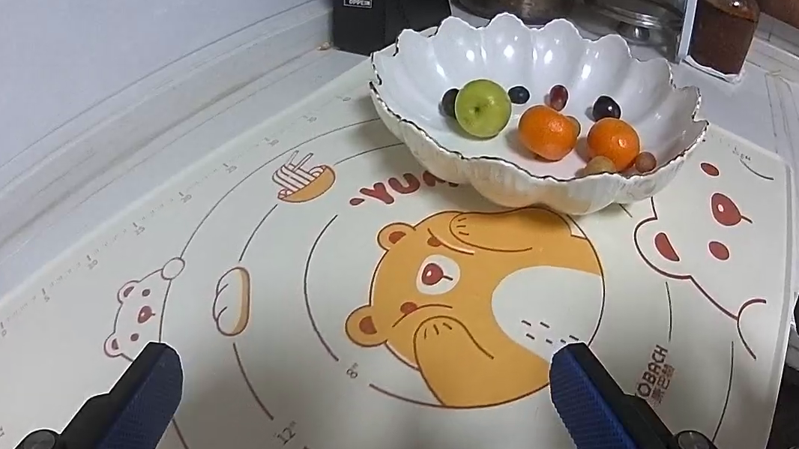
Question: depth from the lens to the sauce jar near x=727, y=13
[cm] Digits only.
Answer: 43.5

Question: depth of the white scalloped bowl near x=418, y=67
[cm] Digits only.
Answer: 42.3

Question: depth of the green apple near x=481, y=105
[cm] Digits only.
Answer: 35.8

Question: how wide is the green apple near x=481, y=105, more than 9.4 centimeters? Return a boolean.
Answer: False

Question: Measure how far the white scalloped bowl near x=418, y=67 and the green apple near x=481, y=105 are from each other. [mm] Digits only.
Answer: 94

